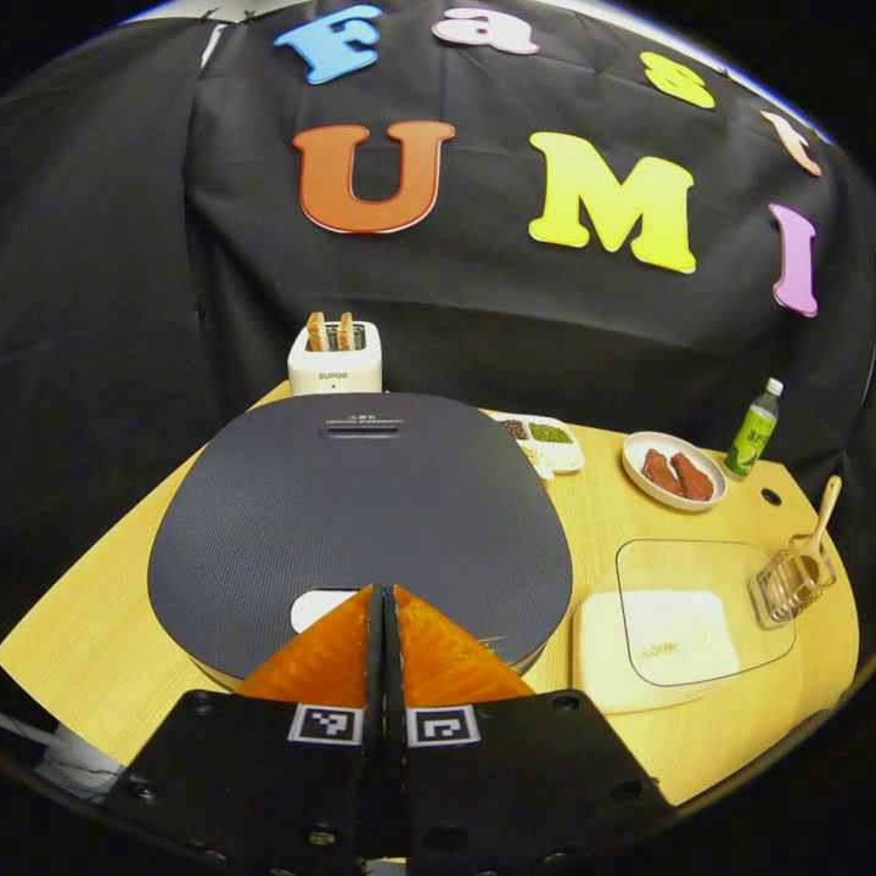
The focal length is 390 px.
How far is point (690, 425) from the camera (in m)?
0.667
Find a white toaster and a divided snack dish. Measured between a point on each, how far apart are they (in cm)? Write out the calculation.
White toaster: at (335, 353), depth ≈ 48.9 cm
Divided snack dish: at (544, 439), depth ≈ 57.5 cm
Gap in the image plane ≈ 33.6 cm
Depth gap = 57.5 - 48.9 = 8.6 cm
Straight-line distance = √(gap in the image plane² + depth gap²) = √(33.6² + 8.6²) = 34.7 cm
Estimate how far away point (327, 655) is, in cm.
9.3
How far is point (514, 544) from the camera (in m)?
0.179
